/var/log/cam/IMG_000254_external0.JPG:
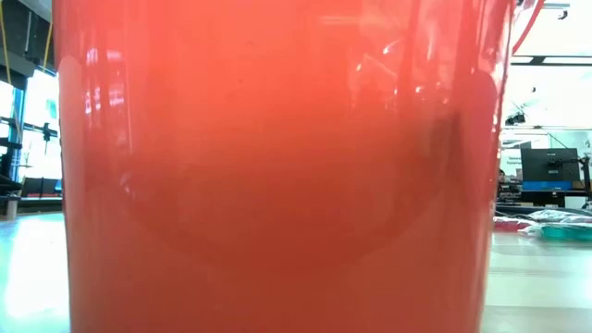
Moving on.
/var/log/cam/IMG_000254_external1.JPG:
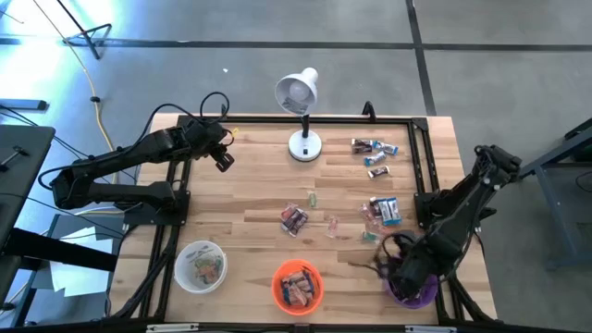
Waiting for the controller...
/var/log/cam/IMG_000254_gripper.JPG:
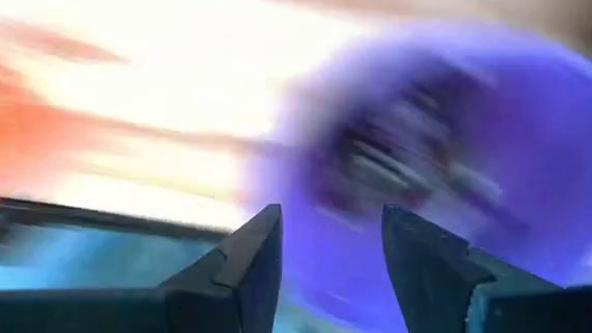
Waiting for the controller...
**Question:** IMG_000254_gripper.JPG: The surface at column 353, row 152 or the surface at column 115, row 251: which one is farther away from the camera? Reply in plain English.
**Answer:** The surface at column 115, row 251 is further.

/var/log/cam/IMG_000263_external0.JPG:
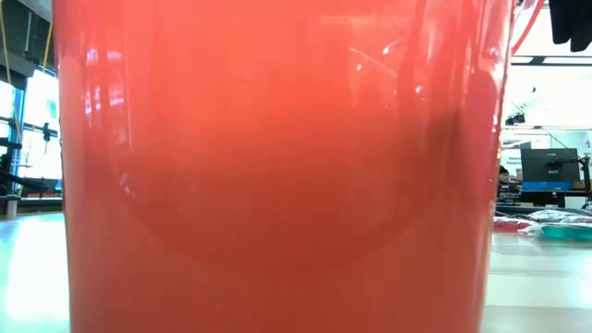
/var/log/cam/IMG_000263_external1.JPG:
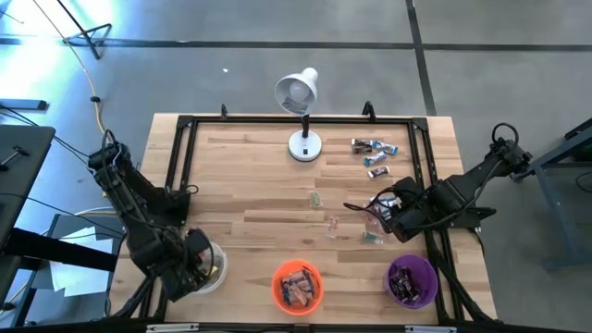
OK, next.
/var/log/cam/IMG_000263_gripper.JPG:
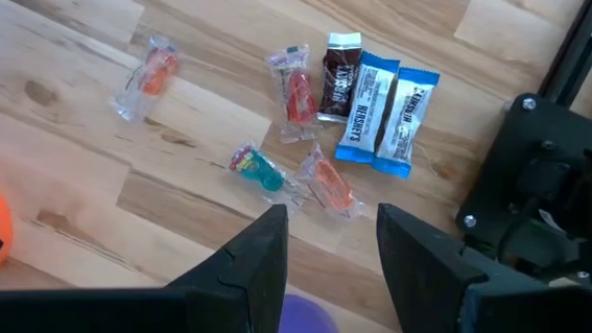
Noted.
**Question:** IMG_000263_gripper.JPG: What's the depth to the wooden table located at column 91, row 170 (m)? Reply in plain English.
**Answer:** 0.314 metres or so.

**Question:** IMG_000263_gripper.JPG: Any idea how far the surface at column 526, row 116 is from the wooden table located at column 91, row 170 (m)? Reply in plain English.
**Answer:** approx 0.381 metres

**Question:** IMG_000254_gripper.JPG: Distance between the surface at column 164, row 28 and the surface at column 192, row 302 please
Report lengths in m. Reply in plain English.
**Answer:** Approximately 0.217 metres.

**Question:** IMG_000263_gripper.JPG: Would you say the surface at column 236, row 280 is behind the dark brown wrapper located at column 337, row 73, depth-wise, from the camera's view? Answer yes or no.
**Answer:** no

